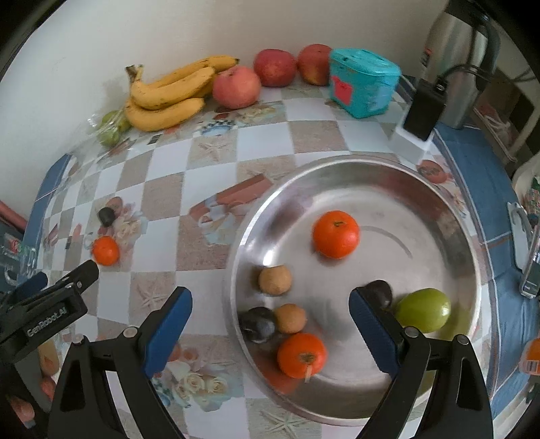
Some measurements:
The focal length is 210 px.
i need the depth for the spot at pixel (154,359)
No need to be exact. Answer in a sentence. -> The z-distance from the camera to the spot at pixel (154,359) is 6 centimetres.
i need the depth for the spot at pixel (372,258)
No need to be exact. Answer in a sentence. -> The z-distance from the camera to the spot at pixel (372,258) is 17 centimetres.
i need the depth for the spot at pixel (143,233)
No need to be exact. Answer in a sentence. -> The z-distance from the camera to the spot at pixel (143,233) is 22 centimetres.
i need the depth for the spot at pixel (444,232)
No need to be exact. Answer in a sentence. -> The z-distance from the camera to the spot at pixel (444,232) is 15 centimetres.
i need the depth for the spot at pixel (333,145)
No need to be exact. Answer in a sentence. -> The z-distance from the camera to the spot at pixel (333,145) is 22 centimetres.
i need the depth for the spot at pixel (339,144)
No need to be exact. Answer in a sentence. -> The z-distance from the camera to the spot at pixel (339,144) is 22 centimetres.
